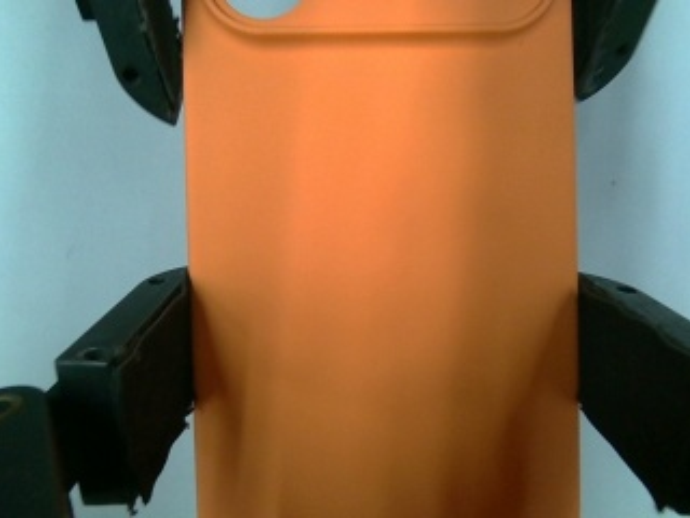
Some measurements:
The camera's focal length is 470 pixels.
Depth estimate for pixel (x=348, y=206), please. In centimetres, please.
Approx. 7.9cm.
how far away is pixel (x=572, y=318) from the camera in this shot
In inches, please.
Approx. 3.2in.
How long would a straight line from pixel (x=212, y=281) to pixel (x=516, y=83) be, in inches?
Approx. 2.4in.
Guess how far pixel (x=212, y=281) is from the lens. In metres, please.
Approx. 0.079m.
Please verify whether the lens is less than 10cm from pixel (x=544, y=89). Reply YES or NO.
YES.
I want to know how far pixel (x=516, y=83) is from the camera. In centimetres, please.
Approx. 7.9cm.
